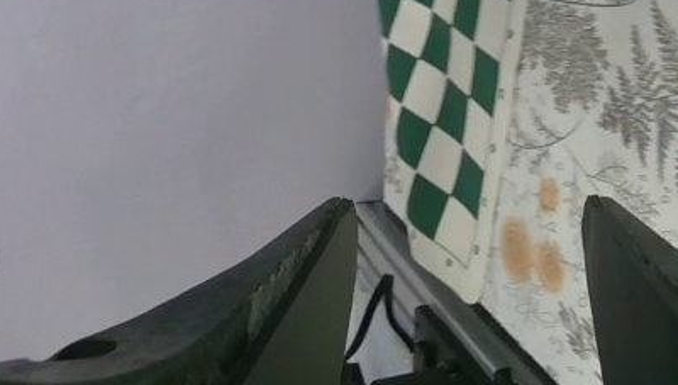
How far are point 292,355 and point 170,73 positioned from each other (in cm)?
62.3

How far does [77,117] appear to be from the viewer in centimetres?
68.7

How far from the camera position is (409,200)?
543 millimetres

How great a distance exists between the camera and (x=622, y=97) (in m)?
0.312

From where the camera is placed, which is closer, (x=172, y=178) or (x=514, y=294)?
(x=514, y=294)

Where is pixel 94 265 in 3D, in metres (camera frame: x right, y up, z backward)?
(-0.220, -0.065, -0.735)

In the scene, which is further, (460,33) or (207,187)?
(207,187)

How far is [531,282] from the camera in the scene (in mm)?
414

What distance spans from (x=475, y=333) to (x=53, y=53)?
42.9cm

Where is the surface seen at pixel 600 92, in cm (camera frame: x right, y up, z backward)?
(12.3, 4.7, -32.9)

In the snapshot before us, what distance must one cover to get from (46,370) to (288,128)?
67.6 centimetres

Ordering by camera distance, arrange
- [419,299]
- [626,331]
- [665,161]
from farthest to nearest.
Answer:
[419,299] > [665,161] > [626,331]

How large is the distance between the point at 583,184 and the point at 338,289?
0.250 meters

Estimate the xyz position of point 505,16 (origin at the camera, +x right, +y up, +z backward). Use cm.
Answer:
(9.7, 10.3, -41.2)

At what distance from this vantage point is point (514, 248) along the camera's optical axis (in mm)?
433

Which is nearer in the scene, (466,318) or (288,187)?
(466,318)

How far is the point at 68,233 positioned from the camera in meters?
0.719

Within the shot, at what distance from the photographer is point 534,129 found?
0.394 m

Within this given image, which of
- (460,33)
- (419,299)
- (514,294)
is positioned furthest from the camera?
(419,299)

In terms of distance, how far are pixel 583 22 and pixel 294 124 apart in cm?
43.4

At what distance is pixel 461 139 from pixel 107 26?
350 mm

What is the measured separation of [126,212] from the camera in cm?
72.6

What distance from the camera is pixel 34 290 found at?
727 mm
